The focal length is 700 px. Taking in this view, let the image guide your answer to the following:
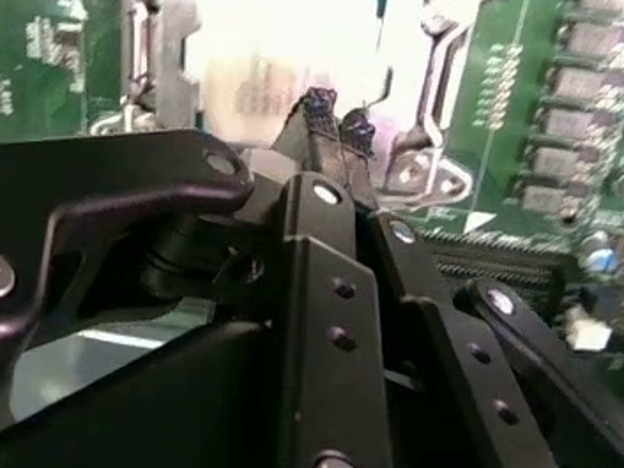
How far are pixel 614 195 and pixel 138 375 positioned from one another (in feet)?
0.49

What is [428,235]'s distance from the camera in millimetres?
196

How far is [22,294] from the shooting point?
7.0 centimetres

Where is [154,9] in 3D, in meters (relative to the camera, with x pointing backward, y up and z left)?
(-0.164, 0.054, 0.038)

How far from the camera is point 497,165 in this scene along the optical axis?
0.604 feet

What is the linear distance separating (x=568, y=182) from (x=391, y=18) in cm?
6.5

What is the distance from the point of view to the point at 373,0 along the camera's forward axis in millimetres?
158

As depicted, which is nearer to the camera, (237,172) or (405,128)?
(237,172)

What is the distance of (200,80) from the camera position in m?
0.17

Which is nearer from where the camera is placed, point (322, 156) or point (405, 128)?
point (322, 156)

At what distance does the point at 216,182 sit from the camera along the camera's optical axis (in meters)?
0.11

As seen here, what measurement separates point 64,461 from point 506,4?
14.2cm

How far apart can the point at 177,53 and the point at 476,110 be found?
75 millimetres

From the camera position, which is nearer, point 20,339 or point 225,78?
point 20,339

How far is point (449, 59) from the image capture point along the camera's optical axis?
0.17 meters

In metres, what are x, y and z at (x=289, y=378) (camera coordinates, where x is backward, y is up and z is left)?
(-0.073, -0.015, 0.002)

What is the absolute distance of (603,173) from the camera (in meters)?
0.18

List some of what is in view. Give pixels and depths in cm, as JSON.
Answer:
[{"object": "cpu cover", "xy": [444, 2], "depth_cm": 15.8}]
